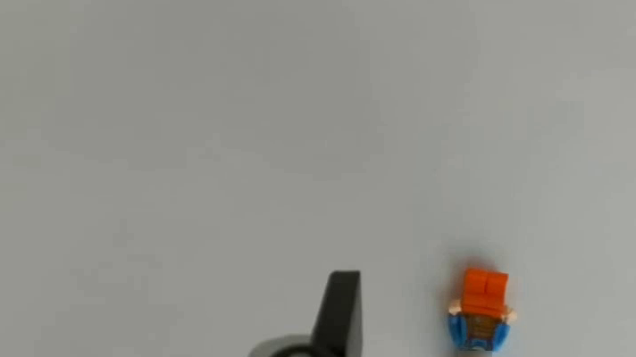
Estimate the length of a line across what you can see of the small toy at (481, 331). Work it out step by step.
Actual size: about 2.2 cm
Endpoints: (448, 318), (504, 340)
Apparent size = sqrt((504 - 448)^2 + (340 - 318)^2) = 60 px
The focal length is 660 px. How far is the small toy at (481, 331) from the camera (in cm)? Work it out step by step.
Depth = focal length * actual size / apparent size = 660 * 2.2 / 60 = 24.2 cm
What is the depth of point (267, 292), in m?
0.23
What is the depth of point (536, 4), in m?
0.27
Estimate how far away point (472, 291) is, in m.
0.24
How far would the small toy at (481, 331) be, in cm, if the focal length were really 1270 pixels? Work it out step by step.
Depth = focal length * actual size / apparent size = 1270 * 2.2 / 60 = 46.6 cm
